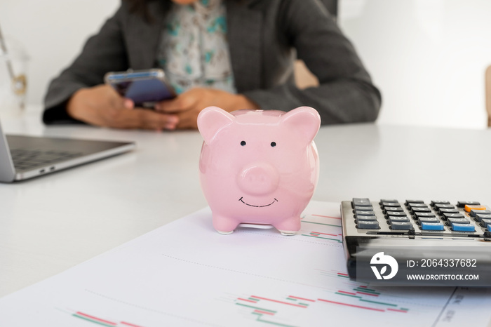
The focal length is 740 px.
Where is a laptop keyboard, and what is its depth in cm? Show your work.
Location: (38, 157)
Opposite edges: (12, 159), (81, 153)
Span in the image = sqrt((81 - 12)^2 + (159 - 153)^2) = 69 px
True span: about 7.9 cm
Distance from the camera = focal length * true span / span in the image = 740 * 7.9 / 69 = 84.7 cm
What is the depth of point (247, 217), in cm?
58.5
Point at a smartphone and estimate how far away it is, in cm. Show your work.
Location: (141, 85)
Opposite edges: (104, 78), (175, 93)
Span in the image = sqrt((175 - 104)^2 + (93 - 78)^2) = 73 px
True span: about 10.6 cm
Distance from the camera = focal length * true span / span in the image = 740 * 10.6 / 73 = 107.5 cm
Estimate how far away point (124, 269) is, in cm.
52.6
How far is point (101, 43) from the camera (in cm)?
147.8
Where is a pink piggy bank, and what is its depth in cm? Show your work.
Location: (258, 165)
Opposite edges: (248, 223), (268, 111)
Span in the image = sqrt((268 - 248)^2 + (223 - 111)^2) = 114 px
True span: about 8.9 cm
Distance from the camera = focal length * true span / span in the image = 740 * 8.9 / 114 = 57.8 cm
